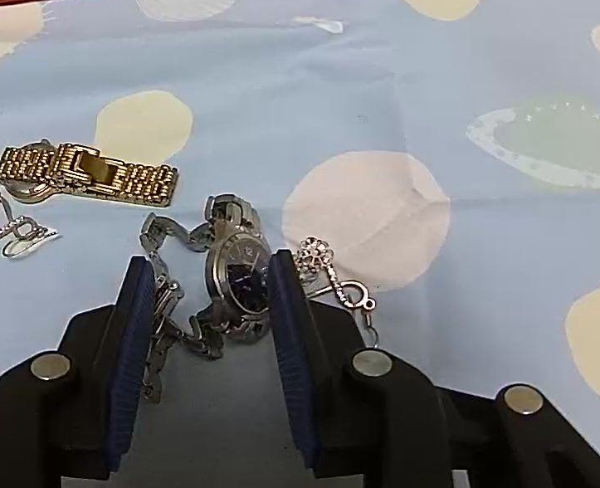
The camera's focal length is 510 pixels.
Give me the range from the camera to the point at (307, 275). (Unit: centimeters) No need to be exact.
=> It's roughly 14 centimeters from the lens.
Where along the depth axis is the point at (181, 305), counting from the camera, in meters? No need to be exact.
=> The camera is 0.14 meters from the point at (181, 305).
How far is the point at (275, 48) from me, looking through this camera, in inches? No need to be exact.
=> About 7 inches.
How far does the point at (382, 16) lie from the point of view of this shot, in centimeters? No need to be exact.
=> 18 centimeters or so.
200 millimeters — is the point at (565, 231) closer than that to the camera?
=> Yes.
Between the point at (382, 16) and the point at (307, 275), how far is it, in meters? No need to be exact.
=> Somewhere around 0.11 meters.
